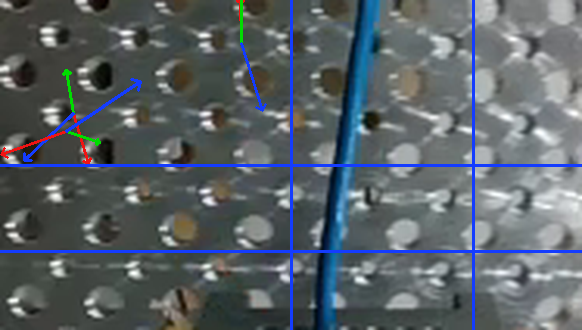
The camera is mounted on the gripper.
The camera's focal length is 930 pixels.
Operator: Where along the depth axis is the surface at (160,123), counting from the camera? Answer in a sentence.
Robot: In camera coordinates, the surface at (160,123) has a depth of 9.7 inches.
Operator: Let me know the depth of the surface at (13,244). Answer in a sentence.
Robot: Looking through the camera, the surface at (13,244) is about 9.9 inches away.
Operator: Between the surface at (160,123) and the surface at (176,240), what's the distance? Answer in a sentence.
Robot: The estimated distance from the surface at (176,240) to the surface at (160,123) is 1.2 inches.
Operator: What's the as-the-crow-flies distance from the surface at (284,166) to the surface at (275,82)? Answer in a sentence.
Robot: Between the surface at (284,166) and the surface at (275,82), the distance is 0.9 inches.
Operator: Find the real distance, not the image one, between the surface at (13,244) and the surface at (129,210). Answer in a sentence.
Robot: Measured in 3D, the distance from the surface at (13,244) to the surface at (129,210) is 1.2 inches.
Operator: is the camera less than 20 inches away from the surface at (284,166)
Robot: yes
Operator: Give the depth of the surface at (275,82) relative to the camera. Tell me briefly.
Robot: The camera depth at the surface at (275,82) is 9.6 inches.
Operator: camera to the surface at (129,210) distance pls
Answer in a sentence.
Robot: In this image, the depth of the surface at (129,210) is roughly 9.8 inches.
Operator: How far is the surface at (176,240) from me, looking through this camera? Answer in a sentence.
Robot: Relative to the camera, the surface at (176,240) sits at a depth of 9.8 inches.
